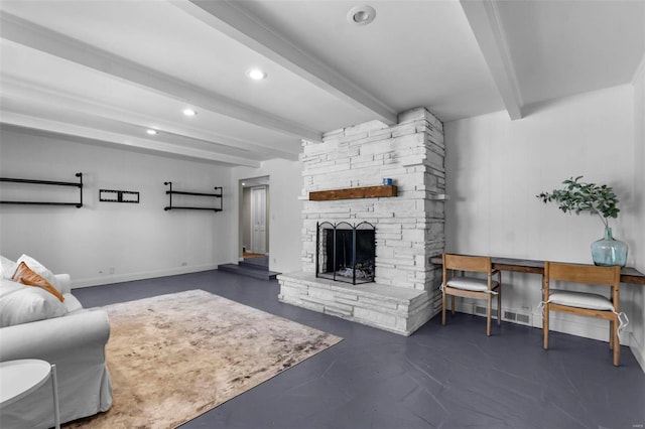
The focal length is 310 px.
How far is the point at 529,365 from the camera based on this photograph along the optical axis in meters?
2.55

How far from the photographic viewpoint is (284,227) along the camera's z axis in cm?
638

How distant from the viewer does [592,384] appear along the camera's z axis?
7.41 feet

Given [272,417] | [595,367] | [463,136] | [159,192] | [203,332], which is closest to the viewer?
[272,417]

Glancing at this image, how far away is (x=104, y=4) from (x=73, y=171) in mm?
4564

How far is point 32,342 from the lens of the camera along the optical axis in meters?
1.67

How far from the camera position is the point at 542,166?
135 inches

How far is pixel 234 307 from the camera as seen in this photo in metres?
4.20

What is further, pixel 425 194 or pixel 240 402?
pixel 425 194

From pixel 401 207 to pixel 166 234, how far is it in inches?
202

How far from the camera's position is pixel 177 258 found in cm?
673

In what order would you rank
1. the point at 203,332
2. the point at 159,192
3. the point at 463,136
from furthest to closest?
the point at 159,192 > the point at 463,136 > the point at 203,332

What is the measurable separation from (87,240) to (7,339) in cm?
461

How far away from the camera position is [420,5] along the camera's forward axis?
1.89 meters

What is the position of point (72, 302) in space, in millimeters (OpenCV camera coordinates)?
(-2321, 817, 2832)

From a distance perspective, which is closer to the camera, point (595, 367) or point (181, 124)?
point (595, 367)

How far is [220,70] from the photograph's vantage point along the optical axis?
106 inches

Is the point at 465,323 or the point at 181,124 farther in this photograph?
the point at 181,124

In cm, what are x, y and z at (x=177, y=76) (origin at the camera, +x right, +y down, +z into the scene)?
(-131, -126, 278)

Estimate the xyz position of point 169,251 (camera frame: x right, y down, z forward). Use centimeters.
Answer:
(-329, 79, 659)

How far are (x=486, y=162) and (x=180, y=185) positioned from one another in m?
5.95

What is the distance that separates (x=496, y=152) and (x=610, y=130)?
1.02 metres

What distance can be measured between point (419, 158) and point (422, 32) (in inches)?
64.0
